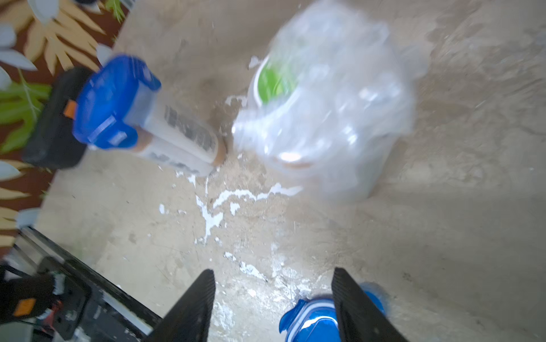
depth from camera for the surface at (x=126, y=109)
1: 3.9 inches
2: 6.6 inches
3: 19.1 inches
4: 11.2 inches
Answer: 2
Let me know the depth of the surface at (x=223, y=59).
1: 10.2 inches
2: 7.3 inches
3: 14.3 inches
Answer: 3
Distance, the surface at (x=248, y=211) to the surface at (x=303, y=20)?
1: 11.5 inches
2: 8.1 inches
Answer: 2
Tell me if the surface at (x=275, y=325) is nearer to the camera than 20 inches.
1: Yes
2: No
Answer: 1
